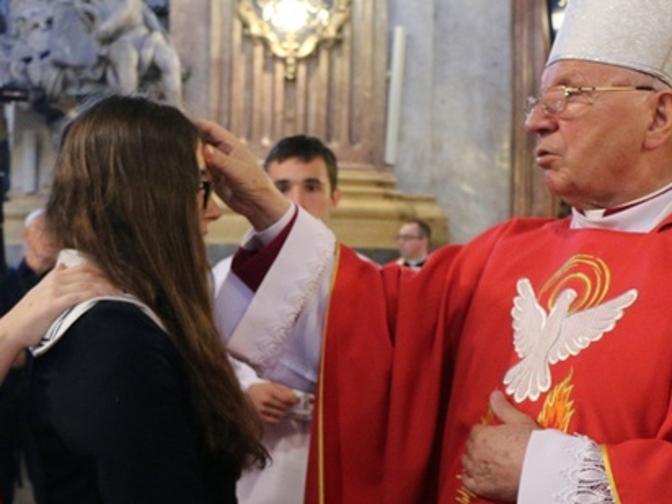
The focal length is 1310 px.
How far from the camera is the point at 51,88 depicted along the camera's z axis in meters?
6.89

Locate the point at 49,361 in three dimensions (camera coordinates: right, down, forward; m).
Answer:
(-0.39, 0.15, 1.78)

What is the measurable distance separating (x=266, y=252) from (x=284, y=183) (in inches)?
54.6

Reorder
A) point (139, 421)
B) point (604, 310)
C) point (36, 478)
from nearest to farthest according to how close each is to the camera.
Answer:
point (139, 421), point (604, 310), point (36, 478)

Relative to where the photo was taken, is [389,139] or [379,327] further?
[389,139]

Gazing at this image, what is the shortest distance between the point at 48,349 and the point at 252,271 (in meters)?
0.78

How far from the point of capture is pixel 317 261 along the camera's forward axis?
247 cm

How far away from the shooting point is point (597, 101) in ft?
7.37

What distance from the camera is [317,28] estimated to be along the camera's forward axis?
6.89 metres

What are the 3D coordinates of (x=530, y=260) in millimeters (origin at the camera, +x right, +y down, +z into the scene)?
(345, 15, 2371)

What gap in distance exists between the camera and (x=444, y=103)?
23.5 ft

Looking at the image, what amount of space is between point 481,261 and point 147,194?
83 centimetres

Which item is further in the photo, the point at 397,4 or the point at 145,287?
the point at 397,4

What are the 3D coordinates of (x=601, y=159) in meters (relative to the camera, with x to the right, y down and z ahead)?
(0.43, -0.15, 2.21)

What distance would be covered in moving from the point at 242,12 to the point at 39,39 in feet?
3.59

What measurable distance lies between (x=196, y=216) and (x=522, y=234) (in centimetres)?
81

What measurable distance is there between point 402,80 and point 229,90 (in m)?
0.91

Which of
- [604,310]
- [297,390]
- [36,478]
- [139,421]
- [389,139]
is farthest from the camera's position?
[389,139]

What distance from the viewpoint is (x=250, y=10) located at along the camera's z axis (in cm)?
689

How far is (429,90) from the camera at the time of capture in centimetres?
713

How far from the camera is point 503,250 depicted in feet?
8.05

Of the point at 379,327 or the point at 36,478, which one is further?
the point at 36,478

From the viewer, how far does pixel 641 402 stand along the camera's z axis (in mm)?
2034
